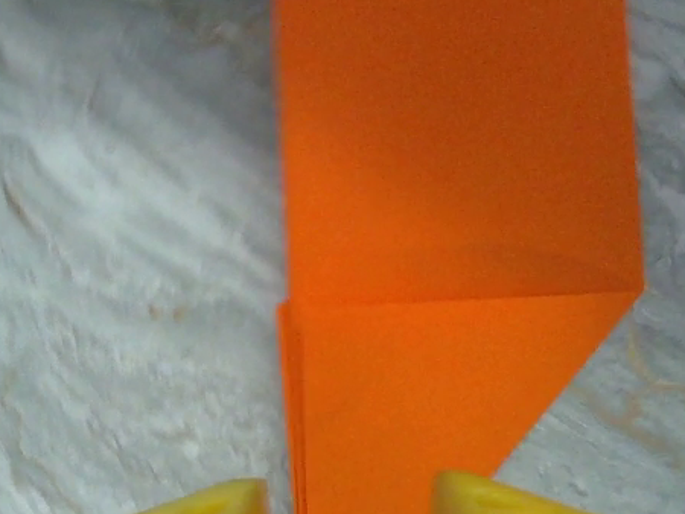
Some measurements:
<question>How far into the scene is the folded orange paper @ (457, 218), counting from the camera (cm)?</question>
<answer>15.7 centimeters.</answer>
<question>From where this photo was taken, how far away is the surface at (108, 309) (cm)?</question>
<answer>The surface at (108, 309) sits about 17.7 centimeters away.</answer>
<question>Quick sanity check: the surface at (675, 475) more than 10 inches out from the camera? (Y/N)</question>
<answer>N.</answer>
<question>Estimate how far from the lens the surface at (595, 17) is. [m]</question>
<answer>Close to 0.166 meters.</answer>
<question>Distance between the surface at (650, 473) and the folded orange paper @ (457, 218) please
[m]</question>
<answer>About 0.084 meters apart.</answer>
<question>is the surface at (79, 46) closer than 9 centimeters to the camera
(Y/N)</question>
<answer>N.</answer>
